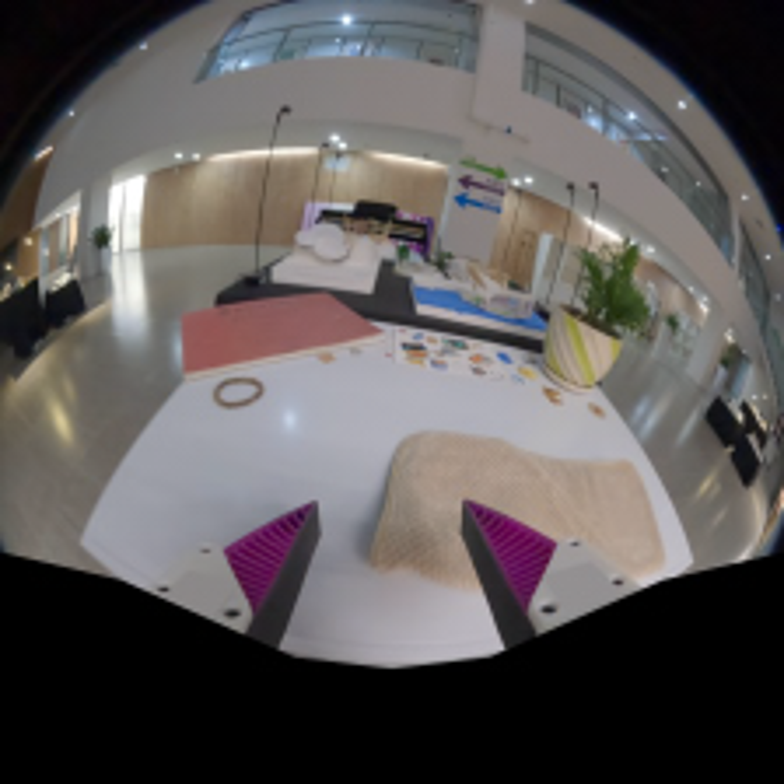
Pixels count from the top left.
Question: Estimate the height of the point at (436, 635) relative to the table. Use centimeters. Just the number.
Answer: 0.0

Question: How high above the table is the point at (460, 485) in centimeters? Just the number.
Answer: 2.2

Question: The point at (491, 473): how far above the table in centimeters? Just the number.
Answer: 2.5

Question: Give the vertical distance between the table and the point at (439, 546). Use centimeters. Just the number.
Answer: 3.0

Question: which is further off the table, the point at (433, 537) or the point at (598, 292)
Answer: point at (598, 292)

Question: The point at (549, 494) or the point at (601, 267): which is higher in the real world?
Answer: point at (601, 267)

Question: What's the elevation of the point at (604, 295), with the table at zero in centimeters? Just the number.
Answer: 21.6

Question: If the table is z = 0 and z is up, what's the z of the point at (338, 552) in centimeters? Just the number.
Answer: 0.0

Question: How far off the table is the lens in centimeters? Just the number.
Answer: 25.4

